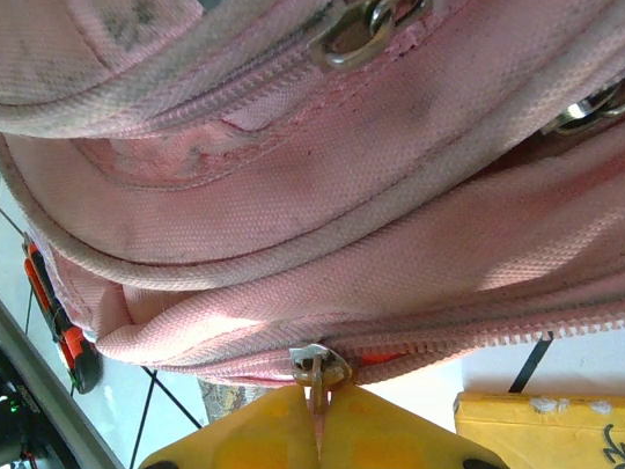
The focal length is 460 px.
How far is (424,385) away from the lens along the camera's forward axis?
0.199m

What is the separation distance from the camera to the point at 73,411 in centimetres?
41.0

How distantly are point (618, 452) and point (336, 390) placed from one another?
0.397ft

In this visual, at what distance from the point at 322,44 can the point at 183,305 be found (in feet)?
0.180

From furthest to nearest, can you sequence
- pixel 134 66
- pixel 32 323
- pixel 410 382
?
pixel 32 323, pixel 410 382, pixel 134 66

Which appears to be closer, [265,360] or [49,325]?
[265,360]

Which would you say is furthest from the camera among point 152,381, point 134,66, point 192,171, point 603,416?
point 152,381

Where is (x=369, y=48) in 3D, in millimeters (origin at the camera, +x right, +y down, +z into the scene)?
(8, -26, 65)

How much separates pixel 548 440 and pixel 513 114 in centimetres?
14.2

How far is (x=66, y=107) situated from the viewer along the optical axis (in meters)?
0.067

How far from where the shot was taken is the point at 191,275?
0.084 metres

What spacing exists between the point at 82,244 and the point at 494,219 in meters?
0.079

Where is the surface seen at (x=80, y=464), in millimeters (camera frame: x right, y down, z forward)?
(-211, 209, 404)

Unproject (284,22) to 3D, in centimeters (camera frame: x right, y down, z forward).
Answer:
(-0.4, -2.8, 6.1)

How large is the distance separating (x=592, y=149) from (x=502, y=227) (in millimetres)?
18

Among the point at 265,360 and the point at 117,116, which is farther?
the point at 265,360

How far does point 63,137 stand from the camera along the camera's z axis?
72 millimetres

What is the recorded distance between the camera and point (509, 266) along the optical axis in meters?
0.073

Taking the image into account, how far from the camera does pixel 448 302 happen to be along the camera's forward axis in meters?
0.079

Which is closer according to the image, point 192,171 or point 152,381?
point 192,171

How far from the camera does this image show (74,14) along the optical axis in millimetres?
67

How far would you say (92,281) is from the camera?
4.00 inches

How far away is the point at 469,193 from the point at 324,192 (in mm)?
23
